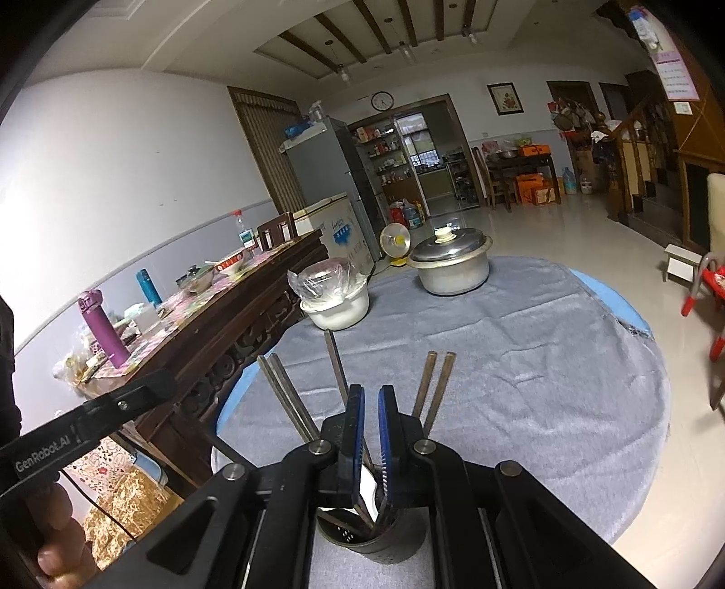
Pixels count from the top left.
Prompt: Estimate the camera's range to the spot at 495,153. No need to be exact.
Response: 3239 millimeters

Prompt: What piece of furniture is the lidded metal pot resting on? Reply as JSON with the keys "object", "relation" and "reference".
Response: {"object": "lidded metal pot", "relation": "on", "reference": "round table"}

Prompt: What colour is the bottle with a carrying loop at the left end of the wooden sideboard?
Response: Purple

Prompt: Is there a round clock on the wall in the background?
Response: Yes, a round clock hangs on the wall.

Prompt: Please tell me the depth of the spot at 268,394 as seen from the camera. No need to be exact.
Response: 541 millimeters

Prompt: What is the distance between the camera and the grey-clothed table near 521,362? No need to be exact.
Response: 378 millimeters

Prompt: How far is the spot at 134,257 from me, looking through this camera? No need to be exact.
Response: 1131 millimeters

